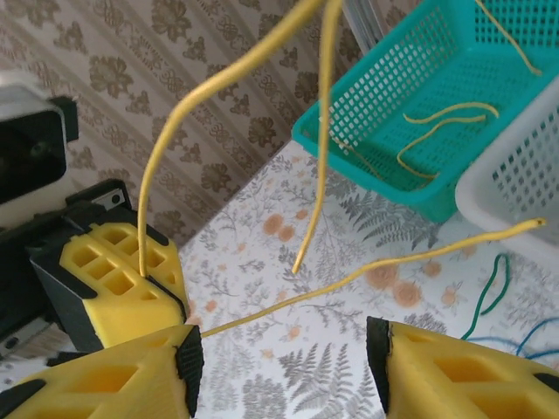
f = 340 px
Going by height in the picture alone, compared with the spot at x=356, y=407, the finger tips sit higher.
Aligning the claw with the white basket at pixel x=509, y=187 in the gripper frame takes 21 cm right and 4 cm down.
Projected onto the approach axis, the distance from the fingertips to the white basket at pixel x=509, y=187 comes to 22 cm.
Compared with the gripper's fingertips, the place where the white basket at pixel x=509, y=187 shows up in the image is higher.
